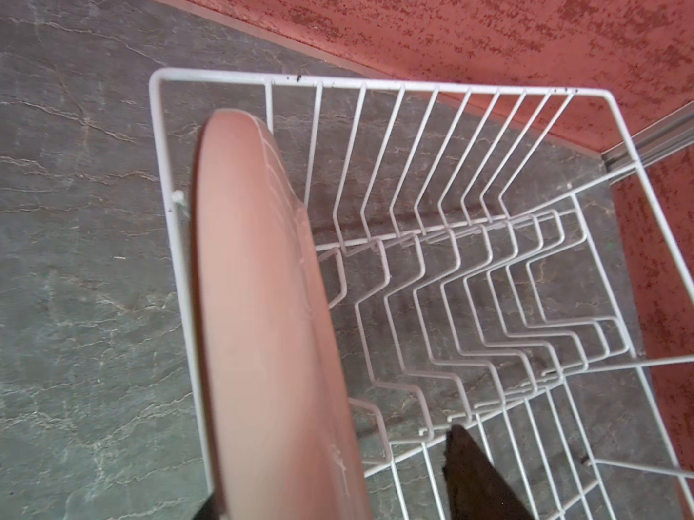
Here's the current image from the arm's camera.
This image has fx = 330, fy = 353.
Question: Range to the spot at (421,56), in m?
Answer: 0.350 m

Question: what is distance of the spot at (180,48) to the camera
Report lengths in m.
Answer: 0.279 m

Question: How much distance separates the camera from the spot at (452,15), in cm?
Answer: 30.7 cm

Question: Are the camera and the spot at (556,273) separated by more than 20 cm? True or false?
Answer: True

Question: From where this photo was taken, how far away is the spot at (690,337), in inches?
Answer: 15.1 in

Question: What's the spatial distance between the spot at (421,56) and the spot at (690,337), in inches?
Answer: 17.6 in

